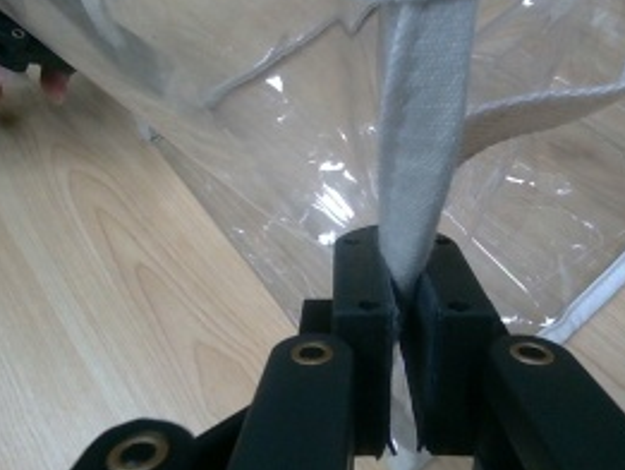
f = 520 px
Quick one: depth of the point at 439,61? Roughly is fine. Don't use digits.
three inches
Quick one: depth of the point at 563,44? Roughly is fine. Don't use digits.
thirteen inches
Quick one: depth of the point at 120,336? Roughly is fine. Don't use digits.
ten inches
